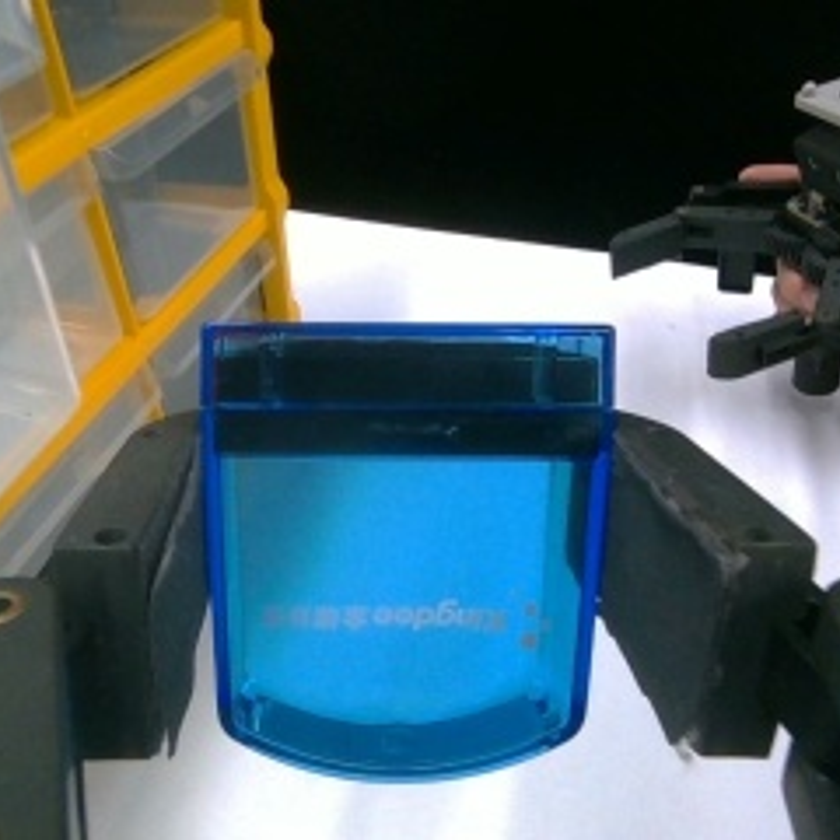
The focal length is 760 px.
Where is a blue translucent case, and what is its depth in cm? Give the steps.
Position in the image: (404, 449)
Edges: (407, 327), (407, 778)
Span in pixels = 778 - 327 = 451 px
Real span ~ 5.2 cm
Depth = focal length * real span / span in pixels = 760 * 5.2 / 451 = 8.8 cm
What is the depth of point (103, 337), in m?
0.316
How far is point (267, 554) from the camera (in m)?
0.089
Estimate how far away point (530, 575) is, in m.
0.088
